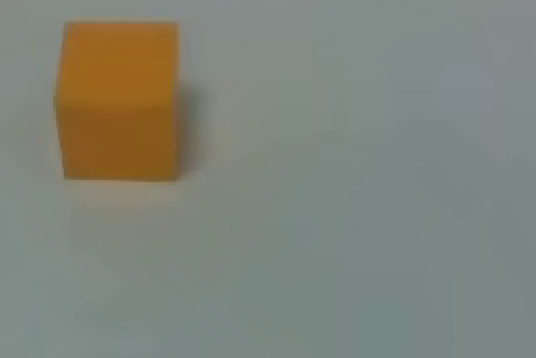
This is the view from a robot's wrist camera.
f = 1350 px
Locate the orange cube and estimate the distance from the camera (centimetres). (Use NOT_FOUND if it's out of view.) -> (118, 98), 43.4 cm
